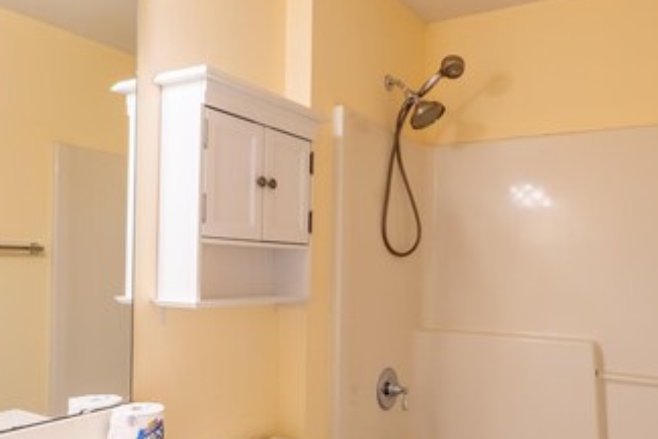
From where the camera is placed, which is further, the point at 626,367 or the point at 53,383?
the point at 626,367

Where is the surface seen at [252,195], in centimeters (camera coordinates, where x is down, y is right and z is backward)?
(-6, -20, -155)

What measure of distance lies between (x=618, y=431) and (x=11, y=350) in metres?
1.94

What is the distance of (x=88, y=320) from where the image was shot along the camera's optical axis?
1.34m

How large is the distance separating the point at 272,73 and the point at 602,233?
135 cm

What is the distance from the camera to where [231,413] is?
1.66m

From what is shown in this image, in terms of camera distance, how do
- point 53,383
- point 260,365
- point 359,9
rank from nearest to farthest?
1. point 53,383
2. point 260,365
3. point 359,9

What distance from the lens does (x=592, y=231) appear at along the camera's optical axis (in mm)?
2083

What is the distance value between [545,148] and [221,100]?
1380 mm

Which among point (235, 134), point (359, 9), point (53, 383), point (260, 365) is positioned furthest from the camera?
point (359, 9)

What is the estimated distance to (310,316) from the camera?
5.97ft

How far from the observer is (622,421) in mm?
1905

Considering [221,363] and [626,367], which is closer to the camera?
[221,363]

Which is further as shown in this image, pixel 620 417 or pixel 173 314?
pixel 620 417

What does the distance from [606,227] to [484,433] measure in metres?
0.95

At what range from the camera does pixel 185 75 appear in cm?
144

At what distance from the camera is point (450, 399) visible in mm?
2212

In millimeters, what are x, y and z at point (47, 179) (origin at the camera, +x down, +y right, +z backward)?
(-78, -593, -1287)

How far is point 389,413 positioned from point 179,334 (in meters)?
0.96

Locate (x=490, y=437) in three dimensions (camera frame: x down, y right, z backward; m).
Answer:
(0.88, 0.65, -2.09)

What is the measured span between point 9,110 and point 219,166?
44cm

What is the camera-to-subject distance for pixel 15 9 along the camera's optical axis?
1.28m

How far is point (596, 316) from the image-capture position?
2026 millimetres
